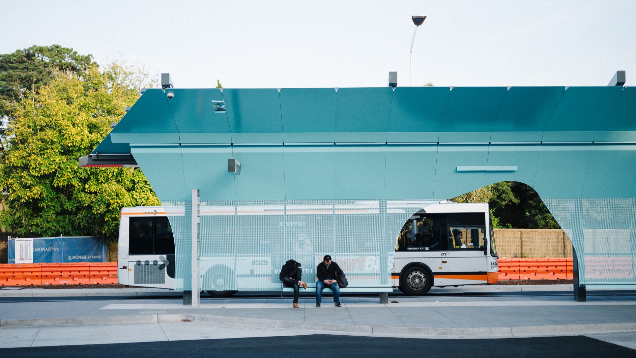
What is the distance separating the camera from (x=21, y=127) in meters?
26.4

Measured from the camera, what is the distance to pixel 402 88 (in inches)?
467

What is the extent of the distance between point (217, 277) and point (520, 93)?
26.9 feet

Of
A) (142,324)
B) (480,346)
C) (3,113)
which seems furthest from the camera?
(3,113)

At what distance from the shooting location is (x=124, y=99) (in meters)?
27.9

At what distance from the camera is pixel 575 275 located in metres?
13.8

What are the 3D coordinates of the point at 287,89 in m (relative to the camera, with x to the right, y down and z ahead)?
(-0.68, -1.97, 11.89)

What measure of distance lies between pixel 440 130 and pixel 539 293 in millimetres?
7604

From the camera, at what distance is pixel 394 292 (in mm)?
18096

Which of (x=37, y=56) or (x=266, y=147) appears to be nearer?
(x=266, y=147)

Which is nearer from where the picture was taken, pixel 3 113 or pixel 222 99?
pixel 222 99

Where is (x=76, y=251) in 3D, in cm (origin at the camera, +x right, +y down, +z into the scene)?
(-1140, 343, 2536)

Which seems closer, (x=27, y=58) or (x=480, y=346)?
(x=480, y=346)

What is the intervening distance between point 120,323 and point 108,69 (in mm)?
22083

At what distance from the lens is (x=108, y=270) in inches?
882

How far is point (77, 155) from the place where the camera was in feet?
83.1

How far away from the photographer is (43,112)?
26.0 metres

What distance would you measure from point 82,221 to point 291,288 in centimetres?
1653

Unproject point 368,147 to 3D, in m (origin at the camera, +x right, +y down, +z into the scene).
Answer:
(1.22, -0.75, 12.88)

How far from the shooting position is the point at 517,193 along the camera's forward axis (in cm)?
3880

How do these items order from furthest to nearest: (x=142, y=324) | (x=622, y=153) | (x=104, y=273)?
(x=104, y=273) → (x=622, y=153) → (x=142, y=324)

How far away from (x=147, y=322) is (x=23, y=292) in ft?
33.4

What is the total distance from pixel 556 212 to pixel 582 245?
1064 mm
